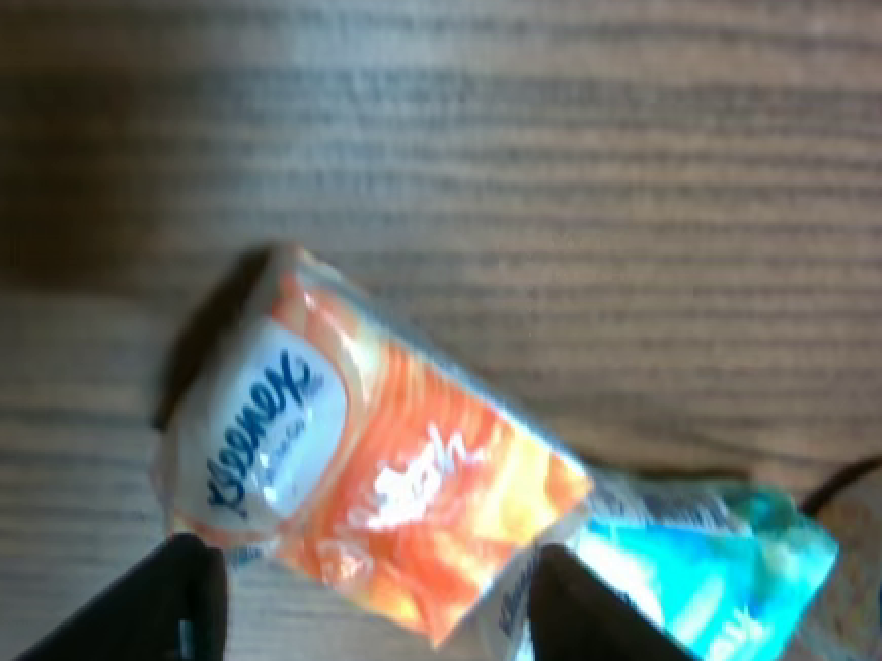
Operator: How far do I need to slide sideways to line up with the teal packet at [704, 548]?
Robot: right 7 cm
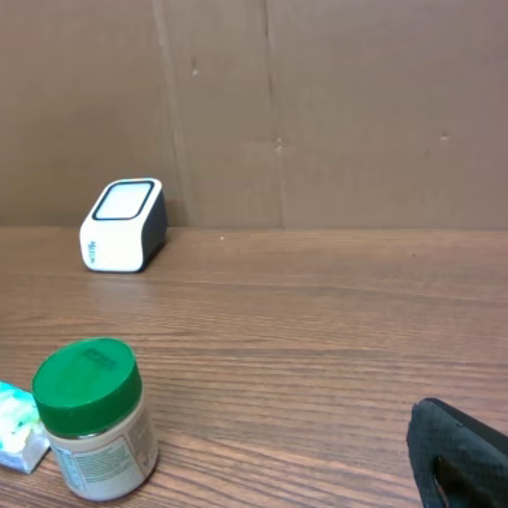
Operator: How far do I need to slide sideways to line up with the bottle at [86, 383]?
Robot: left 6 cm
